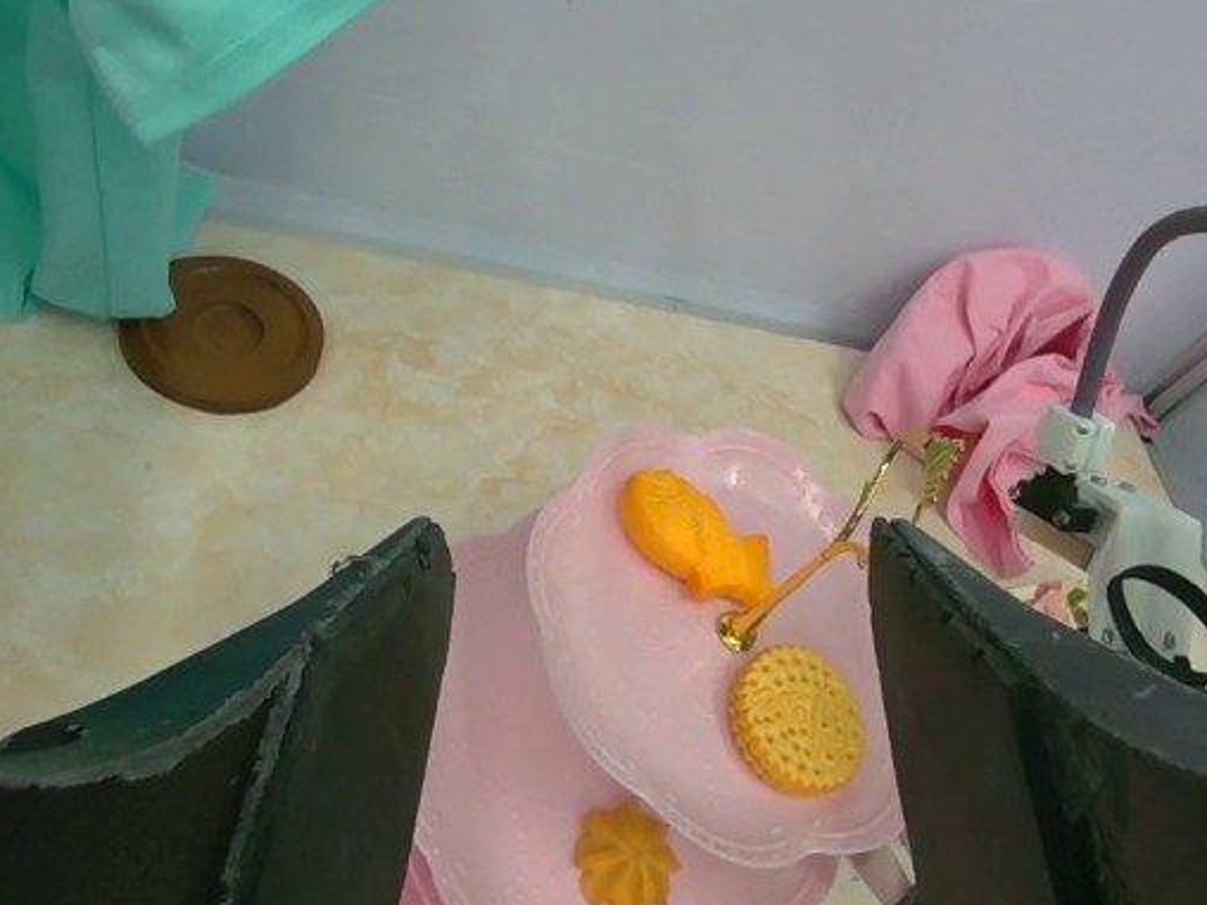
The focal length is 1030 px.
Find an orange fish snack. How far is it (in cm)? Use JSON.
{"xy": [692, 535], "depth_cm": 34.2}
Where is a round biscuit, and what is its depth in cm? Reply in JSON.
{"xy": [797, 718], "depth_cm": 32.7}
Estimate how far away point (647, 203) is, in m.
0.72
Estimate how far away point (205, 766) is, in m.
0.07
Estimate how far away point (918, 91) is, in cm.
68.0
